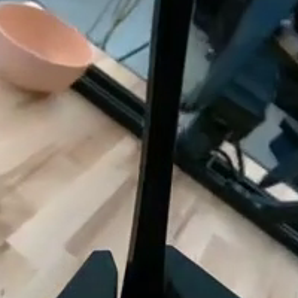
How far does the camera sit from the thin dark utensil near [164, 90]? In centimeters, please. 8 cm
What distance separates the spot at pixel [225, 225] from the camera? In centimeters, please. 67 cm
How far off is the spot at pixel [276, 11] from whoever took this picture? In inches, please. 10 in
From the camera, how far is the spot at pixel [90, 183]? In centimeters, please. 58 cm
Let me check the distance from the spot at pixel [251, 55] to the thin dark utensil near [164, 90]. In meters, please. 0.19 m
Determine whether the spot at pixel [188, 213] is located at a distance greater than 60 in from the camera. no
